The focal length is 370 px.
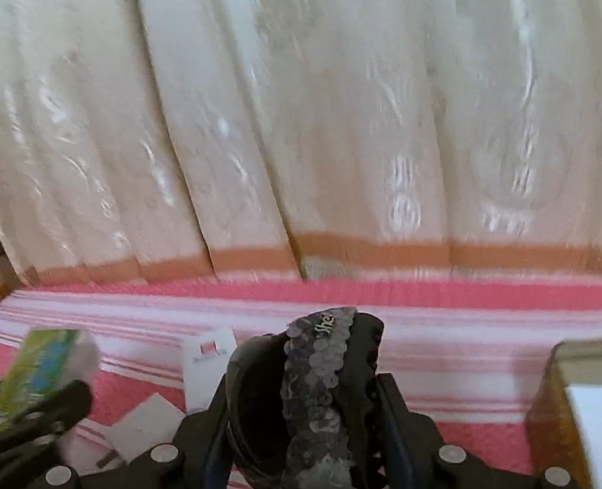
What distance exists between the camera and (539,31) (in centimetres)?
21.8

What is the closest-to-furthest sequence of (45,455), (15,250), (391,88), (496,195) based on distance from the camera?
(45,455) < (391,88) < (496,195) < (15,250)

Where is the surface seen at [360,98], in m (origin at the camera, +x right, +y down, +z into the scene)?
(0.048, -0.121, 0.282)

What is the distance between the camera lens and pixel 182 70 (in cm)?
27.9

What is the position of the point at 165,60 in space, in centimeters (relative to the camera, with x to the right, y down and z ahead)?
(-11.6, -16.3, 27.5)

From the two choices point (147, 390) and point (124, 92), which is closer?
point (147, 390)

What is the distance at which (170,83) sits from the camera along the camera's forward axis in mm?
285

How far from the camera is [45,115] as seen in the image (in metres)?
0.34

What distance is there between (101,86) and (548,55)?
15.91 inches

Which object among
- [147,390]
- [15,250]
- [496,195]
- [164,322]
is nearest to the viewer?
[147,390]

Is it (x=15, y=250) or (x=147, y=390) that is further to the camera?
(x=15, y=250)

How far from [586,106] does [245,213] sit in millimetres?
331

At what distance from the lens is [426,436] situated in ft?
0.25

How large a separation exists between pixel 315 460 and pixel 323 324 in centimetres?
4.2

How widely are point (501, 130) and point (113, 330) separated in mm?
411

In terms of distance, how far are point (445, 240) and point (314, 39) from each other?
21.4cm

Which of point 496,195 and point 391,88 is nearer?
point 391,88

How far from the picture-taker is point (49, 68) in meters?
0.31

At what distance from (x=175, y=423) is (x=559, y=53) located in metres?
0.40

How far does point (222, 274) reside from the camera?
38.6cm

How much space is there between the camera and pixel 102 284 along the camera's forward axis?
43.7 cm

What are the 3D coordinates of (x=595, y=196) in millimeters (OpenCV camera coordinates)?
(284, -57, 270)

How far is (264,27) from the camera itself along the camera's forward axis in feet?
0.99
